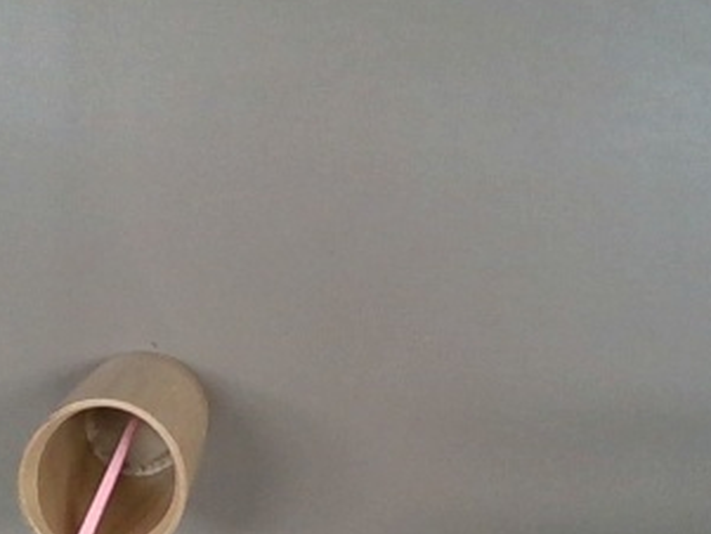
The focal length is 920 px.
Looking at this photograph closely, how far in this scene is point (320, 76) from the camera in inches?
20.36

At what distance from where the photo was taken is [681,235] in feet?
1.775

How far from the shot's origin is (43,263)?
0.515 metres

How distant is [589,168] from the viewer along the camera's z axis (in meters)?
0.534

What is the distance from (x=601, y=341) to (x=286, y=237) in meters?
0.190

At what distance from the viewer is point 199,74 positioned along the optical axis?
51.2cm

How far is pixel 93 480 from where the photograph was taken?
489 mm

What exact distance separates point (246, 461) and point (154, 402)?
12.2 cm

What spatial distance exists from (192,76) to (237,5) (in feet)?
0.148

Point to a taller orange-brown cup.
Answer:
(112, 459)

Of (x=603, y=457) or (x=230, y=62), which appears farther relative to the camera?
(x=603, y=457)

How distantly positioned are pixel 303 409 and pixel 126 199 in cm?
15.9

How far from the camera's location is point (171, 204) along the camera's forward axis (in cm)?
51.7

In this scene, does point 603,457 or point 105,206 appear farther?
point 603,457

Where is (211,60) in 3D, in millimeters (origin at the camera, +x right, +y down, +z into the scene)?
(-81, -114, 512)

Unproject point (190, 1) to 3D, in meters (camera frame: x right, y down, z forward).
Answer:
(-0.092, -0.145, 0.508)

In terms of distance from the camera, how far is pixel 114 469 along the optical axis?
0.448m
